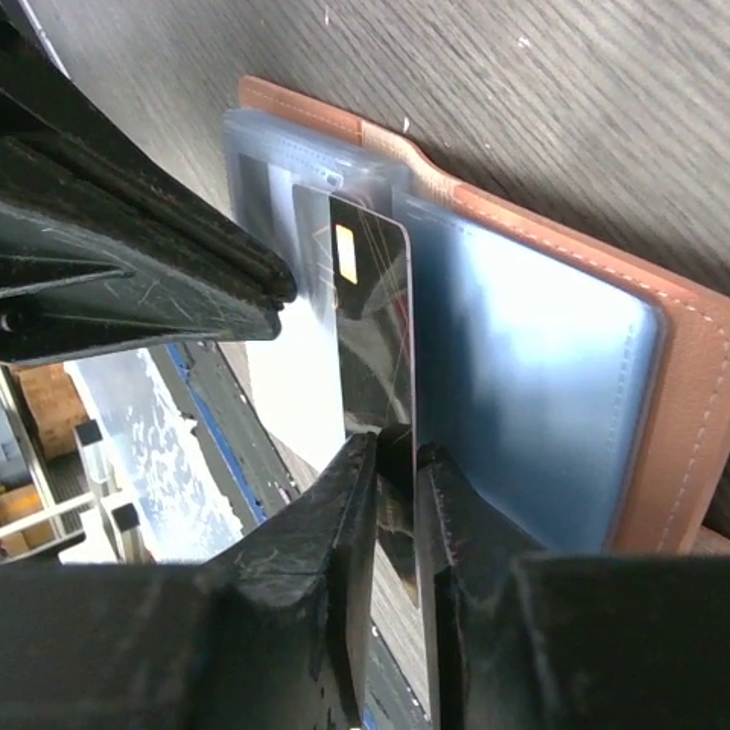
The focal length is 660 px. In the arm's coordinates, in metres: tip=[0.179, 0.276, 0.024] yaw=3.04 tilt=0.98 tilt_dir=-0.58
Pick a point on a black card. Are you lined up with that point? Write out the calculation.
Black card: at (374, 327)
Going straight down, the gripper lands at: (452, 428)
Error right in the picture ~ -0.001 m
Error up in the picture ~ 0.031 m
Picture right, in the arm's axes = (cos(yaw), sin(yaw)) = (cos(3.04), sin(3.04)) = (-0.995, 0.101)
Picture up, in the arm's axes = (-sin(yaw), cos(yaw)) = (-0.101, -0.995)
Move = error right * picture right + error up * picture up = -0.001 * (-0.995, 0.101) + 0.031 * (-0.101, -0.995) = (-0.002, -0.031) m
Goal = tip + move = (0.179, 0.276) + (-0.002, -0.031) = (0.177, 0.245) m
Length of the move = sqrt((-0.002)**2 + (-0.031)**2) = 0.031 m
Lined up (within 0.02 m)? 0.031 >= 0.02, so no
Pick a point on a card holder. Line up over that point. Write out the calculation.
Card holder: at (689, 408)
Going straight down, the gripper lands at: (452, 428)
Error right in the picture ~ 0.061 m
Error up in the picture ~ 0.038 m
Picture right, in the arm's axes = (cos(yaw), sin(yaw)) = (cos(3.04), sin(3.04)) = (-0.995, 0.101)
Picture up, in the arm's axes = (-sin(yaw), cos(yaw)) = (-0.101, -0.995)
Move = error right * picture right + error up * picture up = 0.061 * (-0.995, 0.101) + 0.038 * (-0.101, -0.995) = (-0.065, -0.032) m
Goal = tip + move = (0.179, 0.276) + (-0.065, -0.032) = (0.114, 0.244) m
Length of the move = sqrt((-0.065)**2 + (-0.032)**2) = 0.072 m
Lined up before moving (within 0.02 m)? 0.072 >= 0.02, so no
